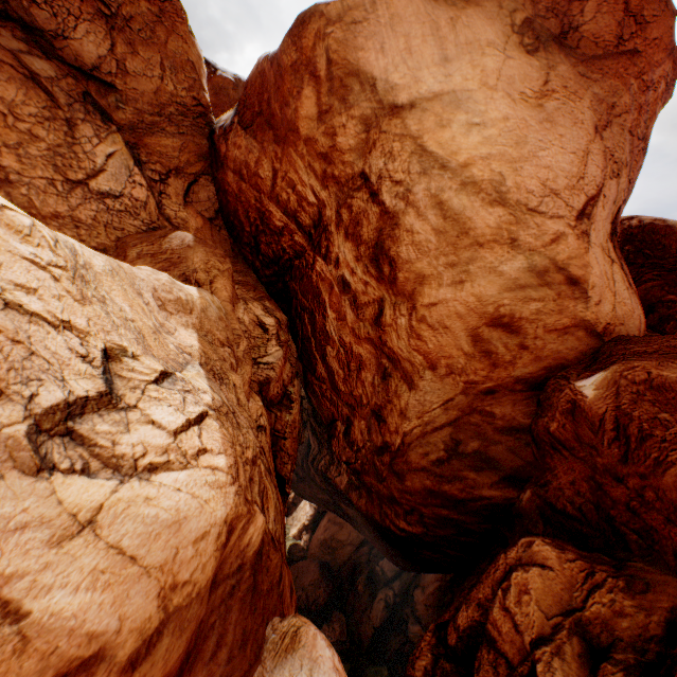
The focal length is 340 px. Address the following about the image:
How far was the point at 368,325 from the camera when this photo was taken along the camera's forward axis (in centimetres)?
1338

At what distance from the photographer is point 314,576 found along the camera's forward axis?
1016 inches

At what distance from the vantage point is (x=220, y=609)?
547 cm

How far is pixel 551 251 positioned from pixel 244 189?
535 inches

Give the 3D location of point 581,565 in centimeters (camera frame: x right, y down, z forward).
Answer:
(663, 620, 930)

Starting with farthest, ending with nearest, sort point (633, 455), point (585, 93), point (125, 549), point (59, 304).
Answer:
point (585, 93)
point (633, 455)
point (59, 304)
point (125, 549)

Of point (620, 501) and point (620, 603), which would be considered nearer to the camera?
point (620, 603)

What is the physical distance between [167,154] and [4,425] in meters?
16.3

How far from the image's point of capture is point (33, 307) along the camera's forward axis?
192 inches

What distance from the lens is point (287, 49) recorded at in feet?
38.9

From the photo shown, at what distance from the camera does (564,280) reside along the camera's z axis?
11.4 m

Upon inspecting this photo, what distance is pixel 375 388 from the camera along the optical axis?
13639 millimetres

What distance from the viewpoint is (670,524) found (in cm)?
905

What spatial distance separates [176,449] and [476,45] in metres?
14.1

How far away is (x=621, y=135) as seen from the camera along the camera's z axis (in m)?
12.9

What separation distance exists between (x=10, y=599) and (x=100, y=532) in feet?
2.91

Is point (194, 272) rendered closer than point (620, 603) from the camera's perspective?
No

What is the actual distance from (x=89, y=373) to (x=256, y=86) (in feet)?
47.4

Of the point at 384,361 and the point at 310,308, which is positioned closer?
the point at 384,361

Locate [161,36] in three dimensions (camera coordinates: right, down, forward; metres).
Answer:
(-8.94, -15.24, 17.06)

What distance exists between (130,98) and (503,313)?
18438mm

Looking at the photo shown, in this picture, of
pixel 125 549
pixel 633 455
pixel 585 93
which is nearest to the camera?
pixel 125 549

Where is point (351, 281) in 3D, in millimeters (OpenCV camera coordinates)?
(490, -2244, 13286)
